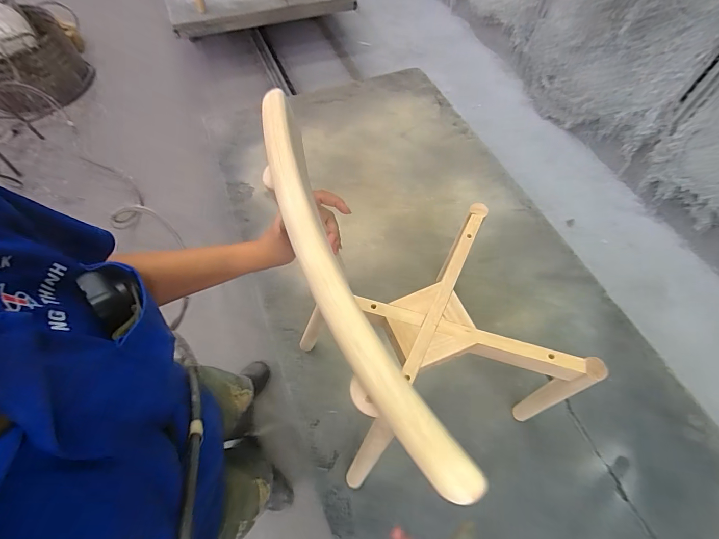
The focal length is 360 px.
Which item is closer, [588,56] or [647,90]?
[647,90]

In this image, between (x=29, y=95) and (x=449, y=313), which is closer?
(x=449, y=313)

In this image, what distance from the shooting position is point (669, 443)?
0.91m

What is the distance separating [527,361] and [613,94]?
1.83 m

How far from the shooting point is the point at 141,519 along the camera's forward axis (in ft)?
0.91

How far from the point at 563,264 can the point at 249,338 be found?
1.13 m

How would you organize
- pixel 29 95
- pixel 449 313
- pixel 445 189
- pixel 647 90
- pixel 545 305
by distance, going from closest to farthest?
1. pixel 449 313
2. pixel 545 305
3. pixel 445 189
4. pixel 647 90
5. pixel 29 95

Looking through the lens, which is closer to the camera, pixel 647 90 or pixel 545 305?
pixel 545 305

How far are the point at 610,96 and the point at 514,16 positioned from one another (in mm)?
848

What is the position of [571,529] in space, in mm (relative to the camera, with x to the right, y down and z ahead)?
(487, 595, 824)

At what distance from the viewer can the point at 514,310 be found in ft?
3.64

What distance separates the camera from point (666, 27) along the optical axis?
1.51 meters

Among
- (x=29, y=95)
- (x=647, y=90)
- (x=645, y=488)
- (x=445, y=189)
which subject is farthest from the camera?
(x=29, y=95)

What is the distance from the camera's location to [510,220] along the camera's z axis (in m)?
1.27

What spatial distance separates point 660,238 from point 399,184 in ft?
4.39

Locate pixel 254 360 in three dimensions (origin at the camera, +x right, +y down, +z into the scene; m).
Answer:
(-0.396, 0.344, 1.353)

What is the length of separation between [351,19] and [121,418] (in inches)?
100.99

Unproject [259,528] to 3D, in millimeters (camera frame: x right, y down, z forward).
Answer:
(-323, 835, 1160)

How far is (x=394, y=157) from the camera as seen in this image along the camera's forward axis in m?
1.39

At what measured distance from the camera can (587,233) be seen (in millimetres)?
1780

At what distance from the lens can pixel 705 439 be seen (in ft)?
3.09

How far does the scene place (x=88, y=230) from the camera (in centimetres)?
36.0

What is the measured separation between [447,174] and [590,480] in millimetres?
1030
